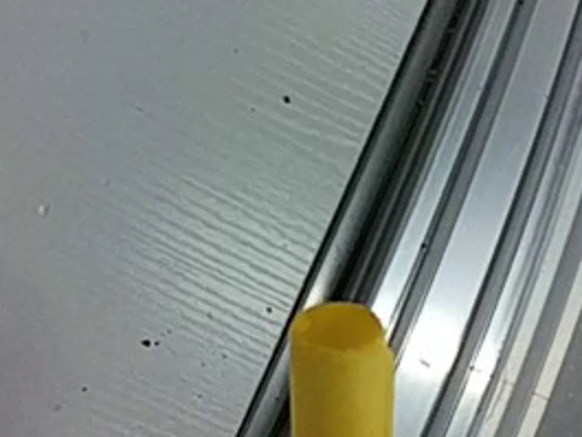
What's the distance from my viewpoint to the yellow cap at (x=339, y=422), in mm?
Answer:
It's 84 millimeters away.
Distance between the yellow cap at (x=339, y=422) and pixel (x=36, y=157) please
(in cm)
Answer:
I'd say 19.0 centimeters.
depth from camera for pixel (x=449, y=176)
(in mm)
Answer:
I'd estimate 282 millimeters.
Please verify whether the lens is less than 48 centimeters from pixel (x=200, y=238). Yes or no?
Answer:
yes
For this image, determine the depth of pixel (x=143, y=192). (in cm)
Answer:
About 25.6 centimeters.
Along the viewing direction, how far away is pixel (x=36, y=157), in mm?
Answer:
Estimated at 244 millimeters.
